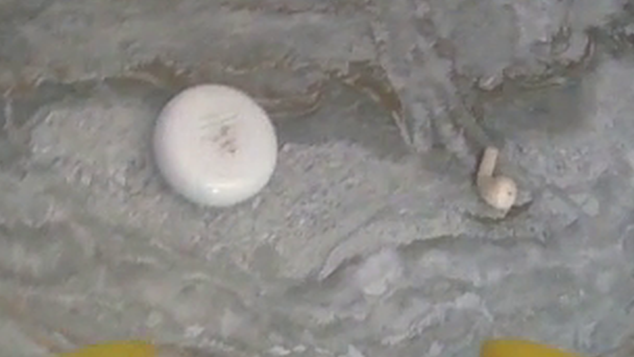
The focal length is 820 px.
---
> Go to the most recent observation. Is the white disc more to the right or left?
left
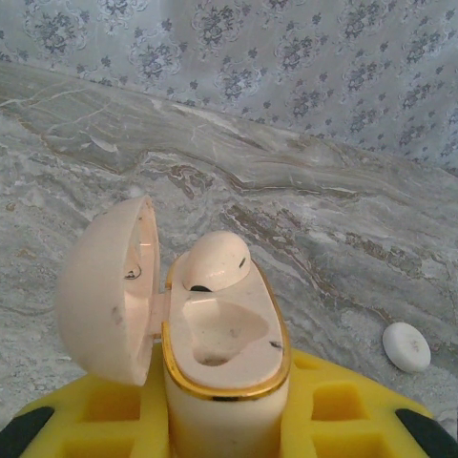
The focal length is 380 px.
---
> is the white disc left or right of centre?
right
